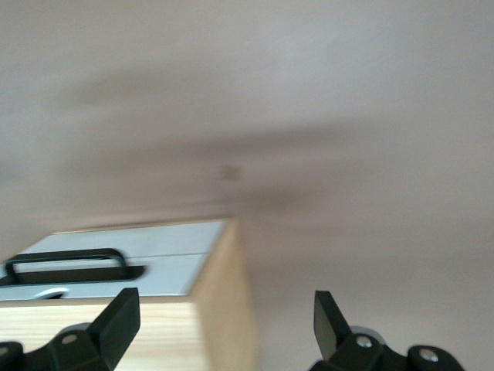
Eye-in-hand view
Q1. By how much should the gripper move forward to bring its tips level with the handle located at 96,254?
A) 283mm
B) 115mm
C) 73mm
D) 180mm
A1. D

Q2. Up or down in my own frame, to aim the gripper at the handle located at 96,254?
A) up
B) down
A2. B

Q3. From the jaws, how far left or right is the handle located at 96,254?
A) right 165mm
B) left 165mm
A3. B

